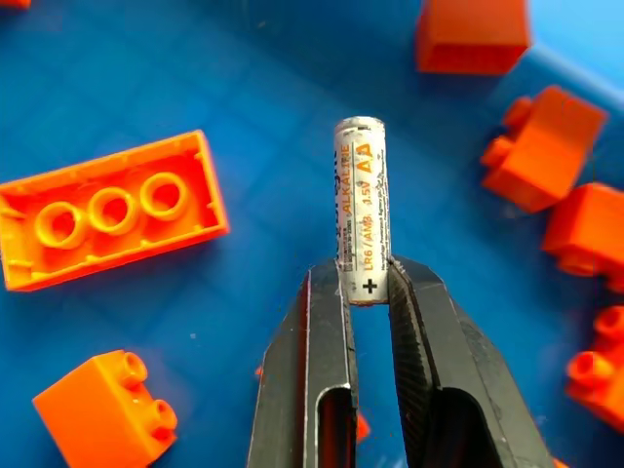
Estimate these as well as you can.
Operator: how far away is point (70, 354) from the camera in this shot
Robot: About 4.3 in.
Operator: Camera-to-point (142, 101) range?
Robot: About 4.9 in.
Operator: Depth estimate for point (509, 375), please.
Robot: About 2.4 in.
Operator: how far is point (252, 179) from point (530, 259) in real life
Robot: About 3.5 in.
Operator: Tell me the distance from the viewpoint to point (530, 259).
Robot: About 4.7 in.
